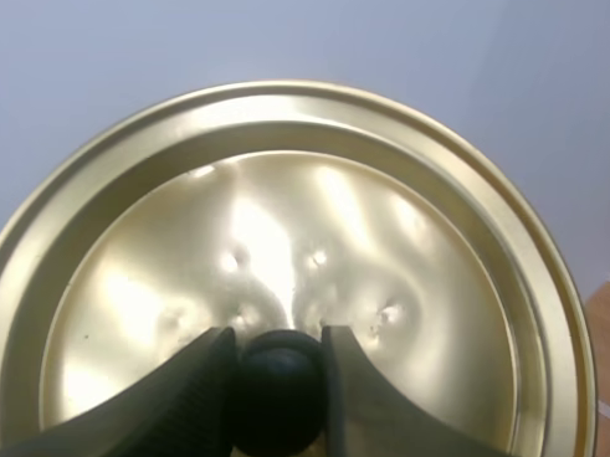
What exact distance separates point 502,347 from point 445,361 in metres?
0.019

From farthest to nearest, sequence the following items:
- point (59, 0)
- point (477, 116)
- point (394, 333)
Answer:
point (477, 116) > point (59, 0) > point (394, 333)

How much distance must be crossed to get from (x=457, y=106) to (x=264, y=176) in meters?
0.313

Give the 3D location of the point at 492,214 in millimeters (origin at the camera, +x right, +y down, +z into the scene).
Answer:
(60, -5, 150)

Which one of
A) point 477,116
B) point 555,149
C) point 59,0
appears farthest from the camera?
point 555,149

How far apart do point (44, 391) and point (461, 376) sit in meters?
0.130

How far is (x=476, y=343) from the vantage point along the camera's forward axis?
15.2 cm

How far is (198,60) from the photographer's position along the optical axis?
316 millimetres

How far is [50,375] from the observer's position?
6.02 inches

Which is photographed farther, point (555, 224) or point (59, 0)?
point (555, 224)

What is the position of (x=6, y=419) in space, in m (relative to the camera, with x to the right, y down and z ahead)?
(-0.085, 0.055, 0.142)

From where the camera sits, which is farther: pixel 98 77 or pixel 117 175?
pixel 98 77

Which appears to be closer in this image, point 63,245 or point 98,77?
point 63,245

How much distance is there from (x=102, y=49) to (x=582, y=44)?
44.0cm

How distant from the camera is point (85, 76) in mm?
291

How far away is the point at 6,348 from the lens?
0.145 meters

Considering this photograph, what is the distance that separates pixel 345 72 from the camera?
1.201ft

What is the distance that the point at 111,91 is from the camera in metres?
0.299

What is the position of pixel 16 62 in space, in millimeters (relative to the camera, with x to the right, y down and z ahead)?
(-158, -91, 274)

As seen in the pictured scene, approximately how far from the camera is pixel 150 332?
0.153 metres

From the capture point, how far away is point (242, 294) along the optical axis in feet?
0.506

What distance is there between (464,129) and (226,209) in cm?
33.3

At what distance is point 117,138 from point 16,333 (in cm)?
6.6
